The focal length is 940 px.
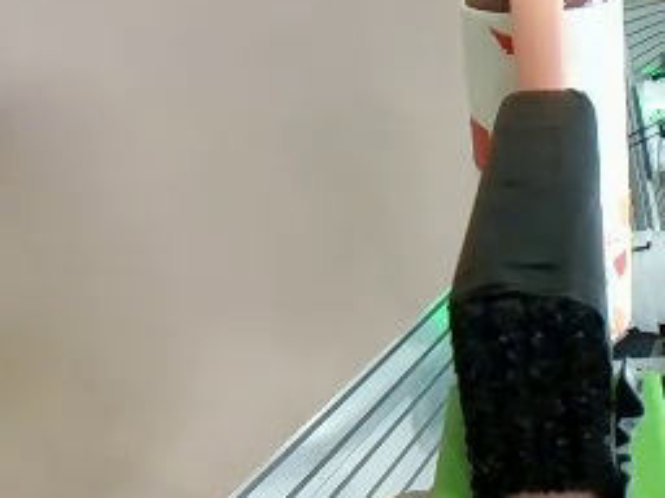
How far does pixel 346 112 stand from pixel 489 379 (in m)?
0.403

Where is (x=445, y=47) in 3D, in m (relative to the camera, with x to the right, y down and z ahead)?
(0.076, -0.138, 0.630)

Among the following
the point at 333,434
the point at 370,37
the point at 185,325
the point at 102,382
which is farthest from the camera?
the point at 370,37

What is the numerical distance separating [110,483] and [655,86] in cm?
215.4

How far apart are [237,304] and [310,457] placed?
9.1 cm

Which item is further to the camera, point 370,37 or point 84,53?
point 370,37

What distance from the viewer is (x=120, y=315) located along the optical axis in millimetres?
333

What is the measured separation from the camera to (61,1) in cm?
31.6

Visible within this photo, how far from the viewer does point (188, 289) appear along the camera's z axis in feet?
1.211

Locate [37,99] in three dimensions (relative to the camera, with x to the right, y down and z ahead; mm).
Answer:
(-101, -49, 305)

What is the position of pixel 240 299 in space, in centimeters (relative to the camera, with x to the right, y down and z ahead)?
(-4.0, 2.2, 39.9)

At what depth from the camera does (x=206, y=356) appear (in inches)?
14.81

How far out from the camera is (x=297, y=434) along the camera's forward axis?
430 millimetres

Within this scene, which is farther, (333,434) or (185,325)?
(333,434)

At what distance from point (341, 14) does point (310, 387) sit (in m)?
0.204

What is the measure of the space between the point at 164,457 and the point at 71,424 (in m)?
0.050

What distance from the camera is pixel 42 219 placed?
30.3cm

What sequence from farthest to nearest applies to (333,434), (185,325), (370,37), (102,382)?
(370,37)
(333,434)
(185,325)
(102,382)

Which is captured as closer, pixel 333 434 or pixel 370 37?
pixel 333 434

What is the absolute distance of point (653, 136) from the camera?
7.055ft

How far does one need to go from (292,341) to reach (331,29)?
170 millimetres

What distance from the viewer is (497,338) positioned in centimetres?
10.2

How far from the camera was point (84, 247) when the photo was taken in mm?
320
